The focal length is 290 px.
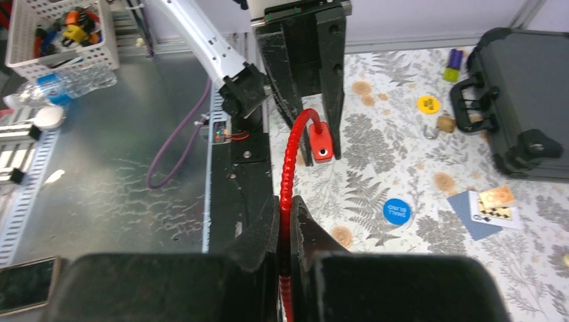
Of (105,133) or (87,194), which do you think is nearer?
(87,194)

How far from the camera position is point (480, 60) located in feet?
2.117

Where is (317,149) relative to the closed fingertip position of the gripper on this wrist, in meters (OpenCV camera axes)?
(0.027, -0.031, 0.102)

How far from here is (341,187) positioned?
0.566 m

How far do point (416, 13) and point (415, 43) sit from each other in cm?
7.8

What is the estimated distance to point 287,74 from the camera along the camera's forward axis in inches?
9.33

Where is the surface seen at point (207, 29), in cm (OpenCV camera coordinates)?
(-13.3, -22.3, 47.8)

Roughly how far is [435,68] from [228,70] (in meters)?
0.525

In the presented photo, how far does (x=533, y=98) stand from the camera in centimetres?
53.8

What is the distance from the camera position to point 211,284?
0.104ft

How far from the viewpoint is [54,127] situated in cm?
63.7

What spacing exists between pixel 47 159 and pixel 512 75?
3.172 ft

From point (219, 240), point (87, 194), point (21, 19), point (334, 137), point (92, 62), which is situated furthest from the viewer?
point (21, 19)

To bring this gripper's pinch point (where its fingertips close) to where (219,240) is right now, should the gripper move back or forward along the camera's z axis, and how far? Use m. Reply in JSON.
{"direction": "forward", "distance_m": 0.367}

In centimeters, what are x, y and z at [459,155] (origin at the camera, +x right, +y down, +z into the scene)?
(35.7, -1.7, 59.6)

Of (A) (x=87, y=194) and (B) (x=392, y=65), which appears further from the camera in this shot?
(B) (x=392, y=65)

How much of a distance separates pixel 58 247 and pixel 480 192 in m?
0.791

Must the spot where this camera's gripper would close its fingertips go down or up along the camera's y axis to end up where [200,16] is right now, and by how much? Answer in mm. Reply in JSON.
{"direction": "up", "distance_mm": 262}

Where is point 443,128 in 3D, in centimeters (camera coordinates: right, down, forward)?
(33.8, -7.7, 62.3)

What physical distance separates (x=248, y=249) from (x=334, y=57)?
0.635 ft

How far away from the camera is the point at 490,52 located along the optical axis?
24.22 inches

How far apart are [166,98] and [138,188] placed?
233 mm

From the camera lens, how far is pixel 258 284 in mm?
47

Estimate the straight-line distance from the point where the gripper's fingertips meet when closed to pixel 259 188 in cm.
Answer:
42.1

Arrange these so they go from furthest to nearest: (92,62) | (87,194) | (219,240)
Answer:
(92,62) → (87,194) → (219,240)

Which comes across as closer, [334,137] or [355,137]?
[334,137]

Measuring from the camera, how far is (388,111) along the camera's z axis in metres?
0.654
